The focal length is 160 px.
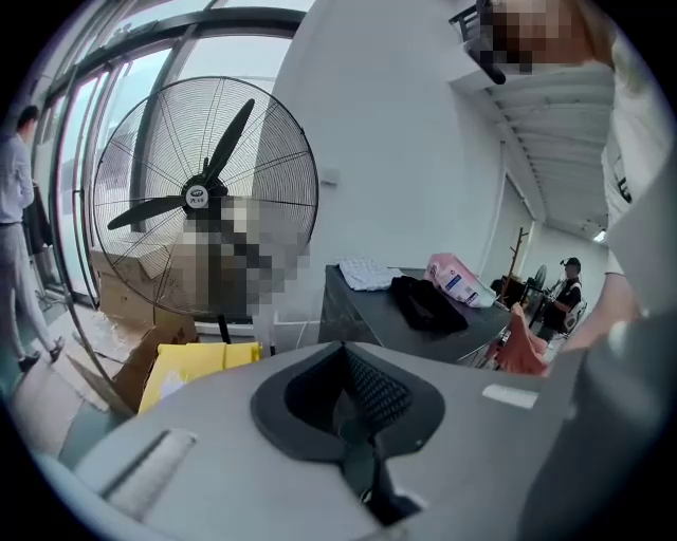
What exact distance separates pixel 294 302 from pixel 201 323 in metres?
0.887

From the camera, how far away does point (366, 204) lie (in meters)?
0.851

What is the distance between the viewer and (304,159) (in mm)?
468

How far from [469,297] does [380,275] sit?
0.308 meters

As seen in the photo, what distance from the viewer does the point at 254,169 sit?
1.367 feet

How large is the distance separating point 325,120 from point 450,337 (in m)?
0.987

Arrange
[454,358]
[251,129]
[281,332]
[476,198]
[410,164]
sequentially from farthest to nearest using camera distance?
[476,198] > [410,164] > [281,332] > [251,129] > [454,358]

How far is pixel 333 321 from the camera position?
1.651 ft

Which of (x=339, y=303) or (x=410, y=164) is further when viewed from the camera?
(x=410, y=164)

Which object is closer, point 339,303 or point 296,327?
point 339,303

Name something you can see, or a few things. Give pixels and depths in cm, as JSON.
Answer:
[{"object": "machine", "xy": [360, 312], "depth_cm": 34.9}, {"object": "large standing fan", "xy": [202, 196], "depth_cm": 31.3}]

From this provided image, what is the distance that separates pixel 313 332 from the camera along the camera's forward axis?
2.570 ft

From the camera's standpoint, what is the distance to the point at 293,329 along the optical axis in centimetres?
74.2

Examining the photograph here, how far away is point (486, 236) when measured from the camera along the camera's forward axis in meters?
1.427

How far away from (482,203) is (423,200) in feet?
3.026

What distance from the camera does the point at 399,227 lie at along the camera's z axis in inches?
38.31

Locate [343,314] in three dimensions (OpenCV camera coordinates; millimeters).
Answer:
(6, 131, 433)

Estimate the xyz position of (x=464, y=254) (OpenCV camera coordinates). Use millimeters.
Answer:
(1228, -135, 1352)
